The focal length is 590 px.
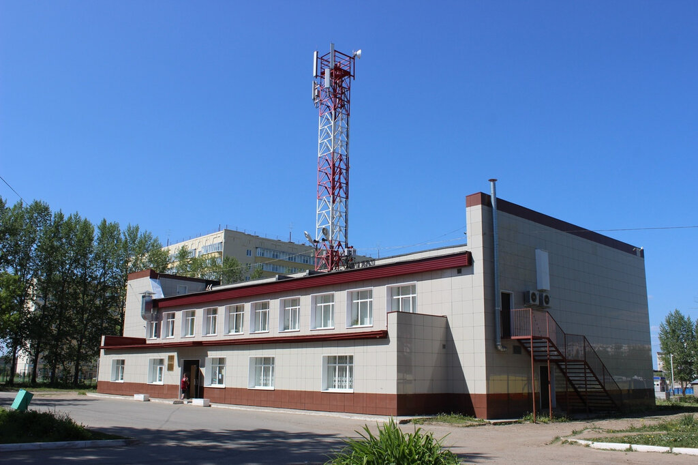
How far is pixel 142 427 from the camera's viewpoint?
1922 centimetres

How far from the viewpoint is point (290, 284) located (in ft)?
101

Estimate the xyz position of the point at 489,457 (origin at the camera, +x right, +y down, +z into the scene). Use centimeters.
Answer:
(322, 514, 1347)

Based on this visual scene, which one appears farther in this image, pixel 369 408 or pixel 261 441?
pixel 369 408

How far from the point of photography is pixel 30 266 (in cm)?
5653

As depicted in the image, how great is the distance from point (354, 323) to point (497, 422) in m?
8.23

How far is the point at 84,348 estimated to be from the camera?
59719mm

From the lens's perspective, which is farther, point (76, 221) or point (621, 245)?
point (76, 221)

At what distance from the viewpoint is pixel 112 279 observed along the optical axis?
61.0 meters

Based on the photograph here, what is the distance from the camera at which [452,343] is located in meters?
25.1

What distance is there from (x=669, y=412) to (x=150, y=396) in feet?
97.2

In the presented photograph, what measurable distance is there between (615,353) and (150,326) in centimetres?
2987

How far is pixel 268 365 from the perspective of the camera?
98.1 feet

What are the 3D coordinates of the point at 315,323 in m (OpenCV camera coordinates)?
(-1.71, 4.60, 29.73)

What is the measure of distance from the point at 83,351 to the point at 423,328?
4730cm

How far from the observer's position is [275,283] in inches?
1252

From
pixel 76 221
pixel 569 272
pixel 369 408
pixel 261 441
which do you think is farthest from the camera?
pixel 76 221

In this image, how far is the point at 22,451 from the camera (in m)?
12.6

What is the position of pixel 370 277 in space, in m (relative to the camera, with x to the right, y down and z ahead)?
(1.01, 2.09, 27.58)

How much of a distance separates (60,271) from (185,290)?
2031cm

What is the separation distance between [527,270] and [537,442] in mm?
11098

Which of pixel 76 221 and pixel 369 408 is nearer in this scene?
pixel 369 408

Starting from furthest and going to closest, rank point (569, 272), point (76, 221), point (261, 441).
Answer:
1. point (76, 221)
2. point (569, 272)
3. point (261, 441)
